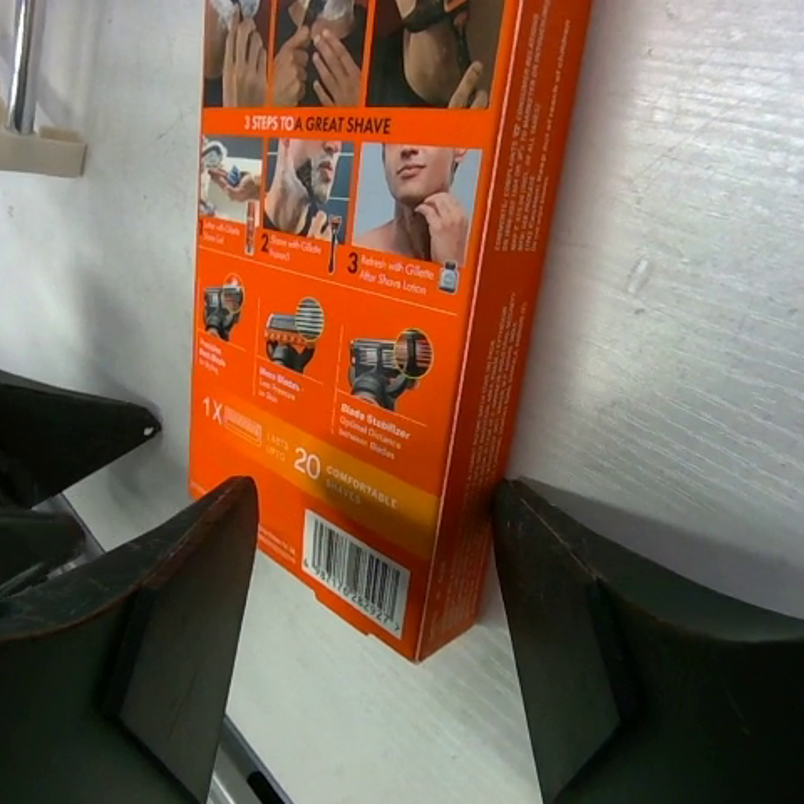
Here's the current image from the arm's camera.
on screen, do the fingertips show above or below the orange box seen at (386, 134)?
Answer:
below
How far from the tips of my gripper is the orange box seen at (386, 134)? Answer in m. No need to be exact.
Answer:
0.07
